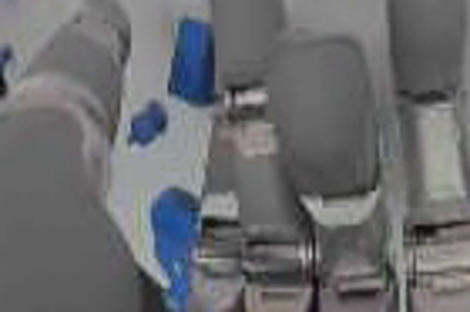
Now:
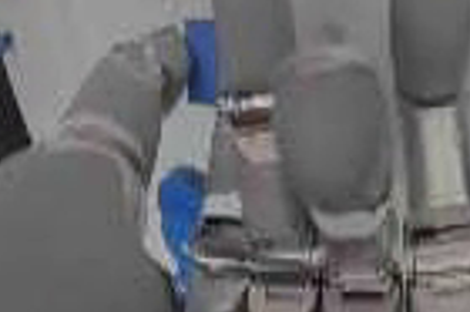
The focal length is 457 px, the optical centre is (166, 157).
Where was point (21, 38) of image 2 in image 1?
[21, 53]
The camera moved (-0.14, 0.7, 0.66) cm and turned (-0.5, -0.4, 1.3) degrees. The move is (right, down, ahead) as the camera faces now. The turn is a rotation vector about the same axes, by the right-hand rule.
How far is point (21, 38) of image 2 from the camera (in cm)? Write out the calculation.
Same point in image 1: (21, 53)
Lens distortion: too large to triangulate
Depth ≈ 30.8 cm
